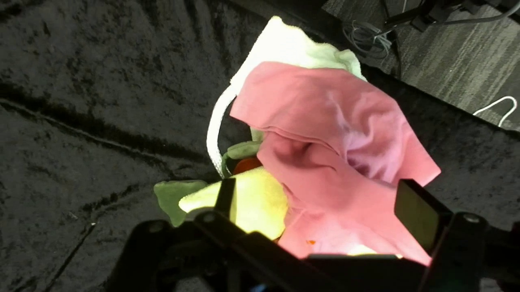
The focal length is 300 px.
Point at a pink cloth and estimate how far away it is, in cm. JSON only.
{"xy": [342, 148], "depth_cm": 23.9}
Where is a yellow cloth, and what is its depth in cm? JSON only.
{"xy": [261, 198], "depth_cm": 27.3}
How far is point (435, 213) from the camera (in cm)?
12.5
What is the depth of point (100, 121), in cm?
37.6
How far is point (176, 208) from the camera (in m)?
0.397
